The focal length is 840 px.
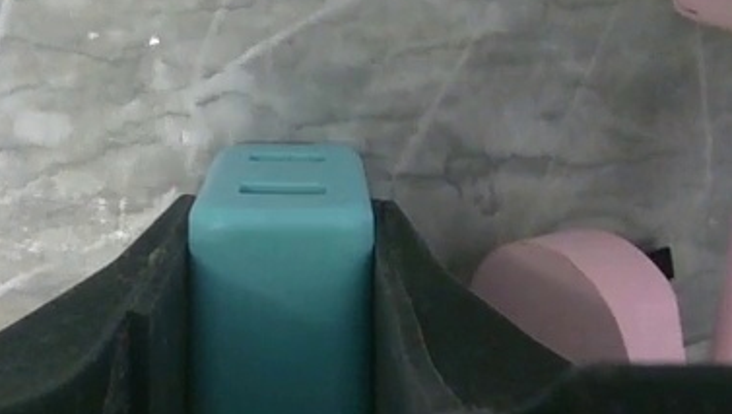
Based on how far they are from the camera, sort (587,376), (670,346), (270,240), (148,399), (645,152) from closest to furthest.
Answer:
1. (587,376)
2. (148,399)
3. (270,240)
4. (670,346)
5. (645,152)

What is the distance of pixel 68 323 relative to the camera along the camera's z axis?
0.292 ft

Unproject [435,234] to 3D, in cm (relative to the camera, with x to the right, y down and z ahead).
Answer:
(1.3, 0.5, 15.9)

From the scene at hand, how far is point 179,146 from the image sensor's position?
0.491 feet

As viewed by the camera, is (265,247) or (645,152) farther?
(645,152)

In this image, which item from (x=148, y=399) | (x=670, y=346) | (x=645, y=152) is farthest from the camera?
(x=645, y=152)

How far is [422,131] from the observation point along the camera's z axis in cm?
15.2

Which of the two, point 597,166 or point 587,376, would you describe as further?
point 597,166

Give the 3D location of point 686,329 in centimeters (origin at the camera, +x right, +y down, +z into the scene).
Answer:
(6.1, 2.3, 16.9)

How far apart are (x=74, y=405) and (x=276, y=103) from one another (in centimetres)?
9.1

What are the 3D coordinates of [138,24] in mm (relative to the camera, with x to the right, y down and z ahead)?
(-39, -32, 142)

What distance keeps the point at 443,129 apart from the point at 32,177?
7.5cm

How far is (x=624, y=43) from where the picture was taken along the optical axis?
0.489ft

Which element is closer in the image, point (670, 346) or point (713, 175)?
point (670, 346)

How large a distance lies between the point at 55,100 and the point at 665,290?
4.21 inches

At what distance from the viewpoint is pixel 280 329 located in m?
0.12

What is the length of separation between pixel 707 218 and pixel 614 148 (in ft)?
0.08

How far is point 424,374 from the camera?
7.6 centimetres

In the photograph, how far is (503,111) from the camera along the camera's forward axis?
0.15 m

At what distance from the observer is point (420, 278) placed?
0.10 m

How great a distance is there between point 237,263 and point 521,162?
64 millimetres

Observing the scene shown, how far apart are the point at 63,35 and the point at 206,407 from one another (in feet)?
0.23

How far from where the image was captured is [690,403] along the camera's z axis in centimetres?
3.4
